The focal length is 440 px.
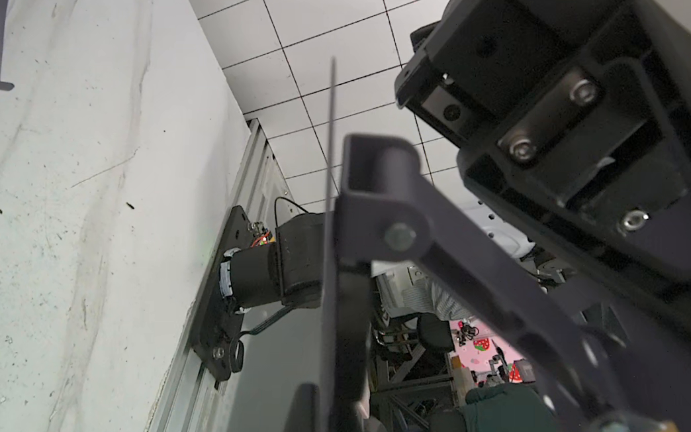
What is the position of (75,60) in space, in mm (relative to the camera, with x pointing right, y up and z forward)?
(-227, 121, 340)

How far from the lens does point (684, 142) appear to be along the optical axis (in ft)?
0.323

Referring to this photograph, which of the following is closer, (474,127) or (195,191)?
(474,127)

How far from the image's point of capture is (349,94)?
696mm

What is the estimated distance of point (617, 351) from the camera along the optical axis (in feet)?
0.330

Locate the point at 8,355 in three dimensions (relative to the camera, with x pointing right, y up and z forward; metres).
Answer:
(-0.197, -0.075, 0.255)

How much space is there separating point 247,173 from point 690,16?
571mm

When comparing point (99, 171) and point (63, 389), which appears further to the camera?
point (99, 171)

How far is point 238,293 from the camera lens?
497 millimetres

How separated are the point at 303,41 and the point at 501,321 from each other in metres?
0.624

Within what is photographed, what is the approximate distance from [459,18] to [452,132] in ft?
0.118

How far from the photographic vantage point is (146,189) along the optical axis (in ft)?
1.337

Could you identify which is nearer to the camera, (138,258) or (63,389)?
(63,389)

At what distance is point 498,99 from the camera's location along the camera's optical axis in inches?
5.58

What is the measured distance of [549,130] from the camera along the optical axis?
0.126 m

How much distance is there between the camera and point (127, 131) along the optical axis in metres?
0.394

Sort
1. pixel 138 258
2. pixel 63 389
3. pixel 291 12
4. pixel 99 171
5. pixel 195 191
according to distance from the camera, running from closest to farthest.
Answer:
pixel 63 389 < pixel 99 171 < pixel 138 258 < pixel 195 191 < pixel 291 12

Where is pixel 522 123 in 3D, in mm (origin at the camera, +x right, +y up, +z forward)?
(48, 25, 127)

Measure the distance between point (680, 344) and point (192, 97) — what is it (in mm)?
534

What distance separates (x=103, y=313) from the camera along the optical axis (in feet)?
1.089

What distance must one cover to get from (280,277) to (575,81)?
1.304 ft

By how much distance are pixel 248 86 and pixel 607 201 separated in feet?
2.078

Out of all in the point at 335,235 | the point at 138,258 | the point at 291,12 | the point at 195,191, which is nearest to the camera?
the point at 335,235
